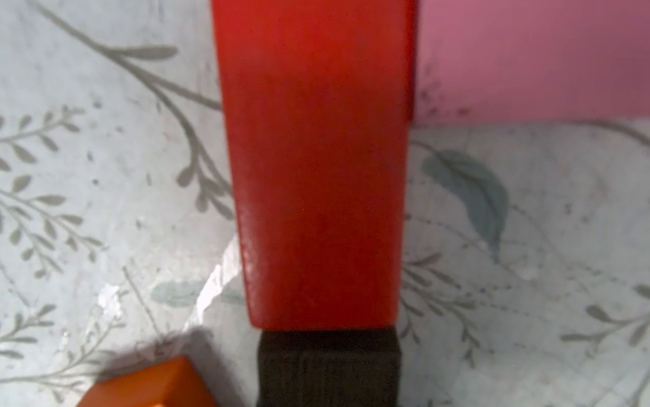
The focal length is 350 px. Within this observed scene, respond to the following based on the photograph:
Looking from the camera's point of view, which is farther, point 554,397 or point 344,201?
point 554,397

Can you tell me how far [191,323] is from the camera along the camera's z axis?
8.3 cm

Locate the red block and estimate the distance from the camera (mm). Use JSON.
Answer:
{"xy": [318, 140], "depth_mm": 55}

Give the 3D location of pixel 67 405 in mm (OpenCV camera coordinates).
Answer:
(-70, 51, 92)

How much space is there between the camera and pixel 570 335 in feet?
0.268

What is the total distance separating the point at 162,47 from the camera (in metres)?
0.066

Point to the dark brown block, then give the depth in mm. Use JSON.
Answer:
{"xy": [327, 376], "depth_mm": 68}

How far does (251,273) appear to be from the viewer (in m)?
0.062

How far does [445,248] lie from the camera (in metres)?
0.075

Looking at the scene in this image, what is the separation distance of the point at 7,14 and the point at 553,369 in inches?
5.34

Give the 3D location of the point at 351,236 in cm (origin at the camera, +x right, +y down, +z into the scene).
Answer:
(0.5, 0.5, 6.0)

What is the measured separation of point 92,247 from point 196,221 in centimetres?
2.5

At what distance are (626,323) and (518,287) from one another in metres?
0.029

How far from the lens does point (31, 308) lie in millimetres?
83

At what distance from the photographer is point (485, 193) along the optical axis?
0.235ft

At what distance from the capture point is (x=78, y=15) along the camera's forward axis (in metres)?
0.064

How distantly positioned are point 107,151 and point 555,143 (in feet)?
0.292

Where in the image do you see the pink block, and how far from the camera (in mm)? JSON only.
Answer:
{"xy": [601, 21], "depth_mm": 49}

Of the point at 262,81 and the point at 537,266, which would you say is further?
the point at 537,266
